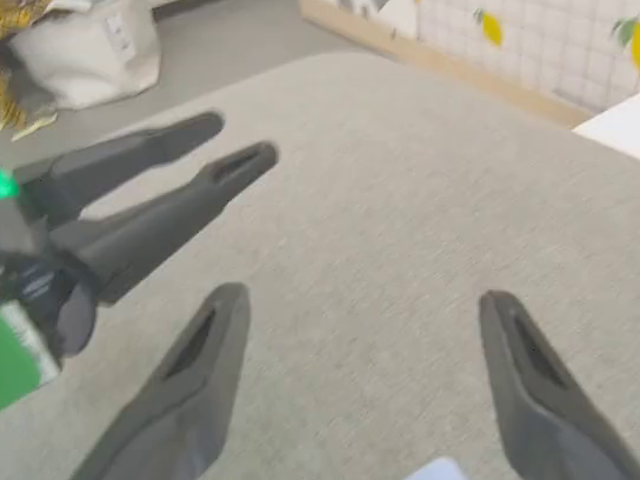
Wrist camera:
**Which one is deeper in the image, the surface at (x=38, y=91) or the surface at (x=224, y=188)?**
Farther: the surface at (x=38, y=91)

**Can you tell how far the surface at (x=413, y=32) is from the camera? I need it in centimetres.**
I'd estimate 123.6 centimeters.

**Tell which is farther away: the surface at (x=626, y=170) or the surface at (x=328, y=461).**
The surface at (x=626, y=170) is further away.

**please estimate depth for the surface at (x=460, y=350)
I need it in centimetres.**
That's 28.4 centimeters.

